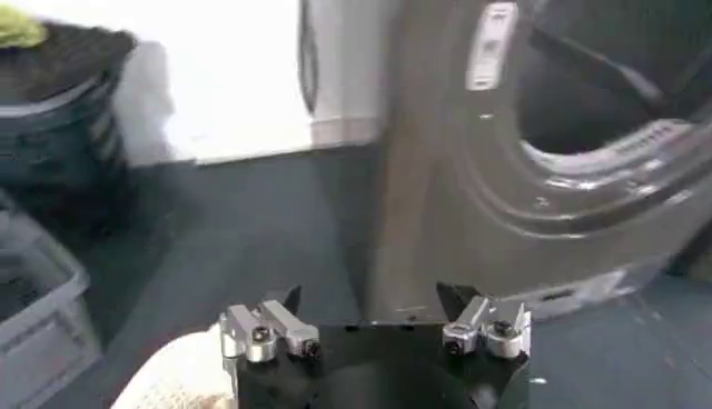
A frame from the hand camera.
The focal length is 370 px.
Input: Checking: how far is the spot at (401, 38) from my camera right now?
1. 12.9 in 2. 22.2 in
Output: 1
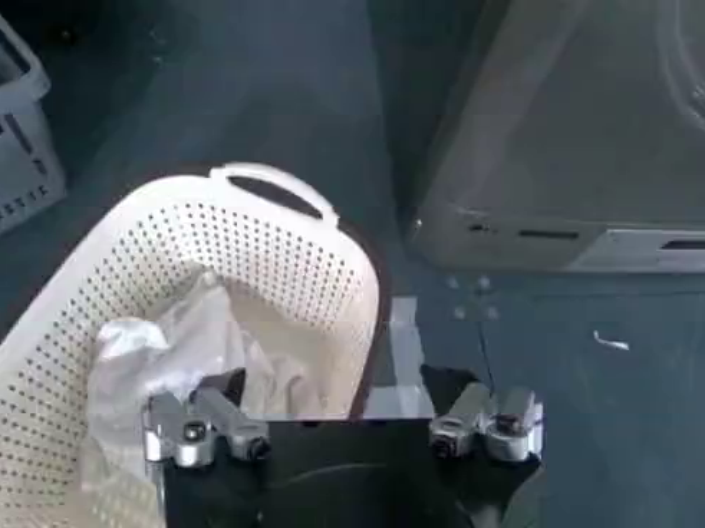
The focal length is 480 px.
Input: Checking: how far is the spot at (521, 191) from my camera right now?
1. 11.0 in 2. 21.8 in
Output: 2
